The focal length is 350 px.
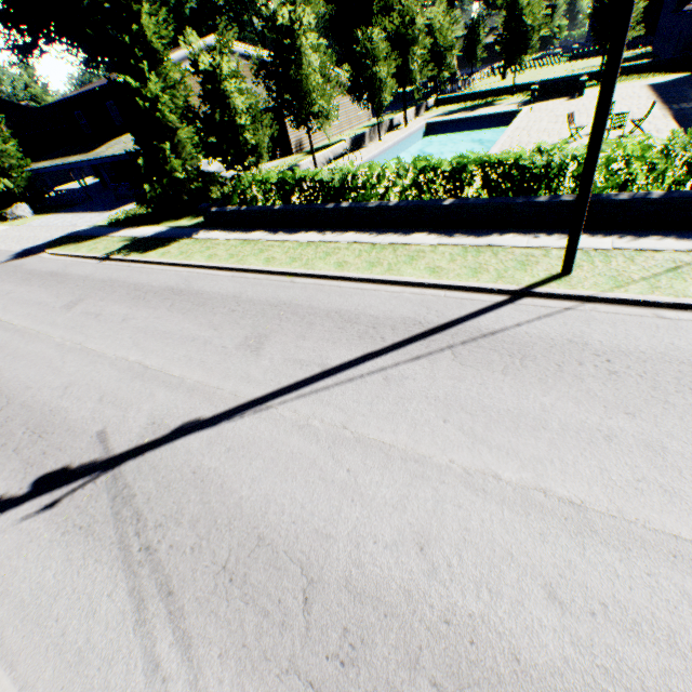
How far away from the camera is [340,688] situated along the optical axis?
3064 mm

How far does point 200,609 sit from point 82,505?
271 cm

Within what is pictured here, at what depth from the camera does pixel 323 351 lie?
693cm

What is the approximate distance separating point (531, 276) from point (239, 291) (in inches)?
294

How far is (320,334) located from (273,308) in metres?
1.95

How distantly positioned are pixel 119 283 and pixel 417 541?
42.0ft

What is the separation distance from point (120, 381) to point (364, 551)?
20.8ft

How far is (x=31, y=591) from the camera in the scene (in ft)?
13.9

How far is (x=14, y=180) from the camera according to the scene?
95.5 ft

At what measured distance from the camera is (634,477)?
400 cm

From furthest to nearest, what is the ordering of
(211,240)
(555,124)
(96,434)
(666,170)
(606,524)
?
(555,124)
(211,240)
(666,170)
(96,434)
(606,524)

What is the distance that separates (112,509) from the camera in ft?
16.2

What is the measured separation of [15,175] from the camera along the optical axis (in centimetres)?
2948

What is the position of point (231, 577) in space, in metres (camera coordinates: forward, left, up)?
(3.94, 1.30, -2.64)

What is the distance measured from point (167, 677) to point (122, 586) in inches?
48.2

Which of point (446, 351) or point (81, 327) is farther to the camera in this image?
point (81, 327)

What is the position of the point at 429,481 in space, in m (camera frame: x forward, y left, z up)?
(4.40, -1.07, -1.73)

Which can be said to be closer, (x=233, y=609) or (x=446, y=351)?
(x=233, y=609)

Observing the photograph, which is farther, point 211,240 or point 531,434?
point 211,240

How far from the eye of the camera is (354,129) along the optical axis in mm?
34812

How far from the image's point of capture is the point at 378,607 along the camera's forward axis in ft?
11.4

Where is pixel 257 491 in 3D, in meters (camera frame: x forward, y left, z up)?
(4.74, 1.21, -1.99)

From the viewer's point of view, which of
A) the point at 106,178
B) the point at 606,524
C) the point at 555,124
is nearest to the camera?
the point at 606,524
